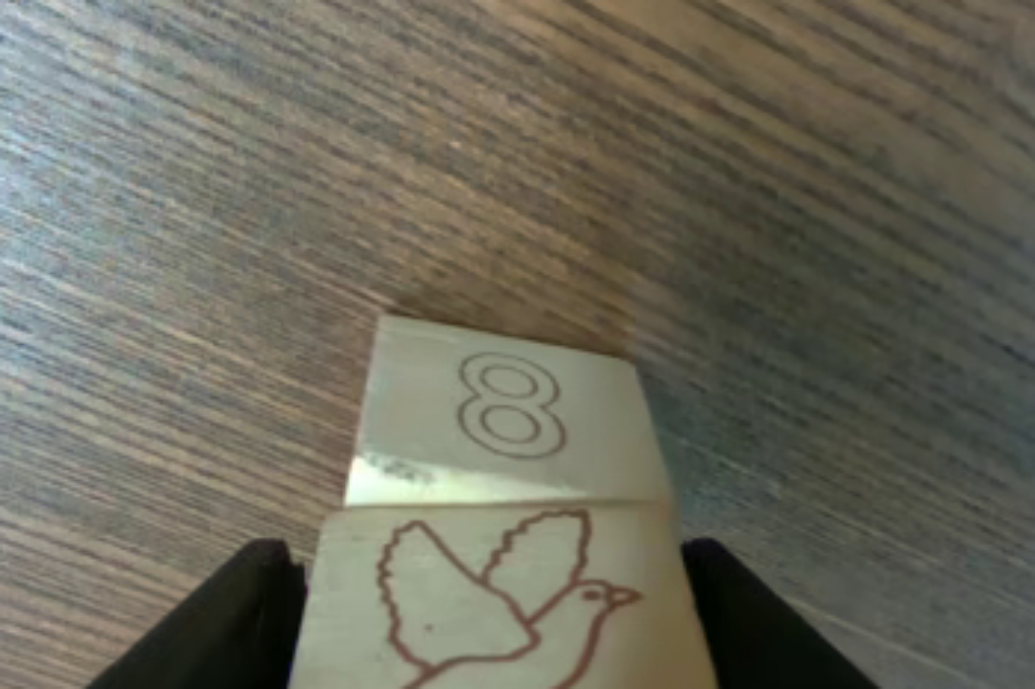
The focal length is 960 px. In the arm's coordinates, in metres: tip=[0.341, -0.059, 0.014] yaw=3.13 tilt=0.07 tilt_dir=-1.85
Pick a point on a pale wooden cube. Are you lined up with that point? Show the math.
Pale wooden cube: pixel (504, 660)
Where the gripper would land: (484, 437)
Offset right in the picture ≈ 0.002 m
Offset up in the picture ≈ 0.013 m, ignoring height (the point only appears below the landing spot because of the viewpoint)
Picture right, in the arm's axes = (cos(yaw), sin(yaw)) = (cos(3.13), sin(3.13)) = (-1.000, 0.012)
Picture up, in the arm's axes = (-sin(yaw), cos(yaw)) = (-0.012, -1.000)
Move = offset right × picture right + offset up × picture up = 0.002 × (-1.000, 0.012) + 0.013 × (-0.012, -1.000) = (-0.002, -0.013) m
New position = tip + move = (0.341, -0.059) + (-0.002, -0.013) = (0.339, -0.072) m
Distance to move = √((-0.002)² + (-0.013)²) = 0.013 m
Lined up (within 0.02 m)? 0.013 < 0.02, so yes
